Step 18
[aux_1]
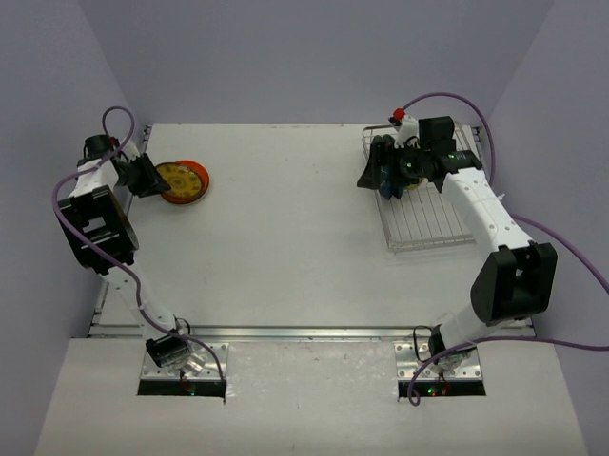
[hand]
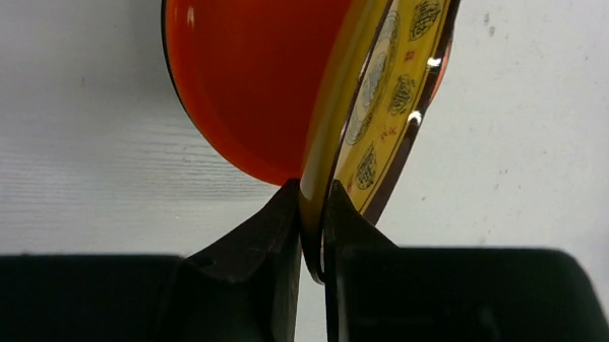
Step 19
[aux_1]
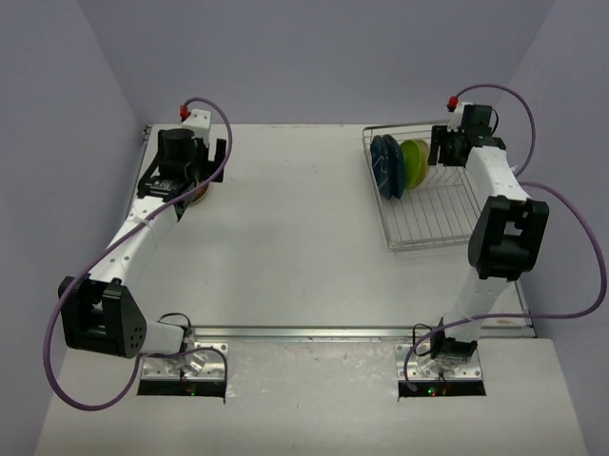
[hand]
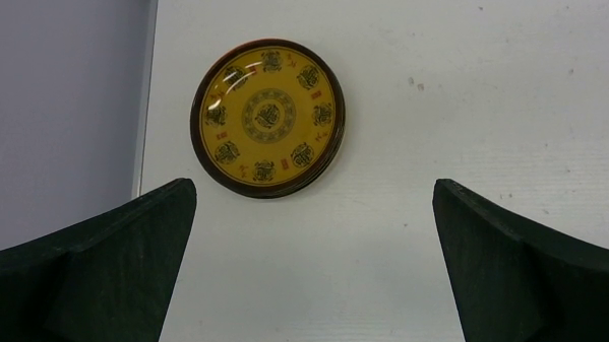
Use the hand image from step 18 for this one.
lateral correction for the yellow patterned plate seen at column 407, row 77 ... Right.
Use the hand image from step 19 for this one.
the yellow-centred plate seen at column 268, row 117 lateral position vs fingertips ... Left 2 inches.
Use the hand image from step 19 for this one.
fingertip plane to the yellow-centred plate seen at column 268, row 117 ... 7 inches.
